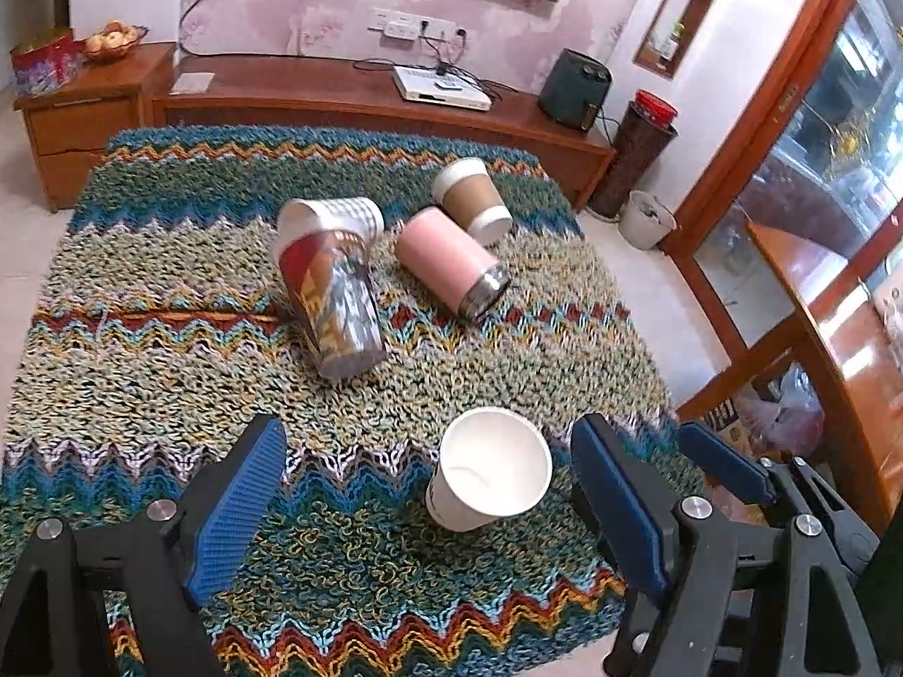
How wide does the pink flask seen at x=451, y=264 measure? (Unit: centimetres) Best guess: 6.7 cm.
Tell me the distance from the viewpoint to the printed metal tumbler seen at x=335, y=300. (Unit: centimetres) It's 33.0 cm away.
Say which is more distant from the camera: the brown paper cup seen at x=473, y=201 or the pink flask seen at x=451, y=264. The brown paper cup lies farther out.
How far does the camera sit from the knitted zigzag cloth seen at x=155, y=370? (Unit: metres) Somewhere near 0.316 m.
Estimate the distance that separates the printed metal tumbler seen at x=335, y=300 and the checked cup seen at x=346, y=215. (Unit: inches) 3.4 in
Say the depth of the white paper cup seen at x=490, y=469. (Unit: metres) Close to 0.275 m.
